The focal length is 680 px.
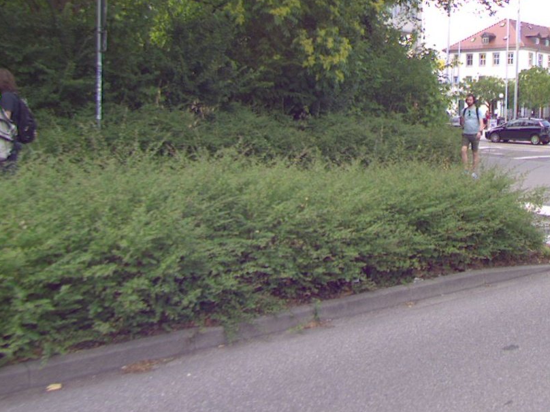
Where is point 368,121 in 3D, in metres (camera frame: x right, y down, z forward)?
(2.02, -1.76, 14.40)

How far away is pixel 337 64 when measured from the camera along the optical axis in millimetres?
14151

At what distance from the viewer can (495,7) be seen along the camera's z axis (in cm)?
2691

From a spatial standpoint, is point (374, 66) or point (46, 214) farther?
point (374, 66)

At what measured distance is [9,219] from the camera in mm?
4567

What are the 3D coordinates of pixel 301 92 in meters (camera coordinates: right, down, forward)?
(0.57, -2.31, 14.21)

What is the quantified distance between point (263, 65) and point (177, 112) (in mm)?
1954

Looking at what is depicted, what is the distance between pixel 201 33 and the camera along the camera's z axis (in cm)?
1305

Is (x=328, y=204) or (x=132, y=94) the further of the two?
(x=132, y=94)

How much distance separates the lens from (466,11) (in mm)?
20809

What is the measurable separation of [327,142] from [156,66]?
3.60 meters

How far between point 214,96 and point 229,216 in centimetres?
819

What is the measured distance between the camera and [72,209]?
463 cm

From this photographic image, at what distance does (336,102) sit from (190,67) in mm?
3235

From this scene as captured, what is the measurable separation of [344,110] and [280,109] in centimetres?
139

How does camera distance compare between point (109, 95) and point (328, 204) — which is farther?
point (109, 95)

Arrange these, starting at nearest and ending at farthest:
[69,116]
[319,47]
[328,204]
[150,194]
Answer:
1. [150,194]
2. [328,204]
3. [69,116]
4. [319,47]

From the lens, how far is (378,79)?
1712 centimetres

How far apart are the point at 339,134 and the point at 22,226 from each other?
968cm

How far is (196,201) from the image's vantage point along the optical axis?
4986mm

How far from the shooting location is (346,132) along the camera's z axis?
13673mm

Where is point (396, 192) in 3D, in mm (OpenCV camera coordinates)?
(1131, -116, 6212)

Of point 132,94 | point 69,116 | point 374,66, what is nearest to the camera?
point 69,116
